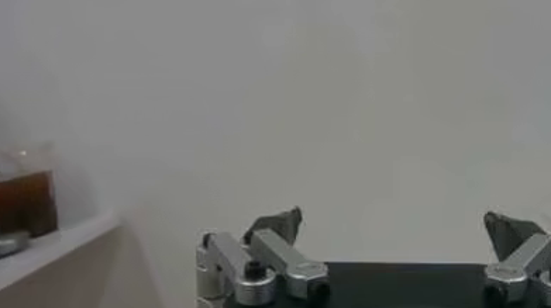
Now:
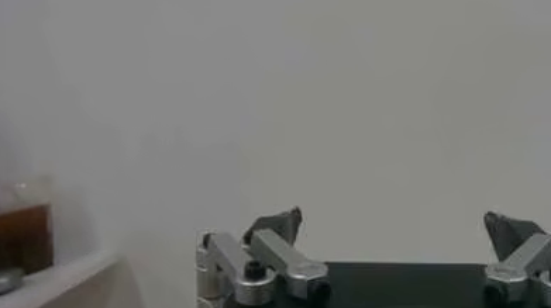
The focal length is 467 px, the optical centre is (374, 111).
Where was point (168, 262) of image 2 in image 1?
[168, 223]
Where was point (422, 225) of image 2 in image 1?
[411, 179]
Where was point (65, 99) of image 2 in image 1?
[58, 68]
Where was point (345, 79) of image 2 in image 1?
[333, 39]
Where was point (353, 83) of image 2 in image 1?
[340, 43]
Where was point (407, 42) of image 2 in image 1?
[393, 1]
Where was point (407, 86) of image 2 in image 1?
[394, 44]
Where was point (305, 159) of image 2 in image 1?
[296, 119]
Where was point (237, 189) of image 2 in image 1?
[232, 150]
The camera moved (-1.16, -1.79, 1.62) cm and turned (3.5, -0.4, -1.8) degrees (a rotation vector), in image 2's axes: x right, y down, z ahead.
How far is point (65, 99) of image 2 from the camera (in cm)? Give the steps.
Match in image 1: (58, 68)
Lens distortion: small
Corrected for the turn = (58, 68) rotated by (-3.5, 0.4, 1.8) degrees = (65, 87)
Disparity in y = 87 - 99 = -12 px
Pixels from centre = 87 - 111 = -24 px
Depth = (focal length * move down - pixels from centre * move ahead) / disparity = (467 * (-1.79) - (-24) * 1.62) / (-12) = (-835.93 - (-38.88)) / (-12) = -797.05 / (-12) = 66.4 cm
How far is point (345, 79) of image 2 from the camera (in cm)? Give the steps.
Match in image 1: (333, 39)
Lens distortion: small
Corrected for the turn = (333, 39) rotated by (-3.5, 0.4, 1.8) degrees = (338, 67)
Disparity in y = 67 - 79 = -12 px
Pixels from centre = 67 - 111 = -44 px
Depth = (focal length * move down - pixels from centre * move ahead) / disparity = (467 * (-1.79) - (-44) * 1.62) / (-12) = (-835.93 - (-71.28)) / (-12) = -764.65 / (-12) = 63.7 cm
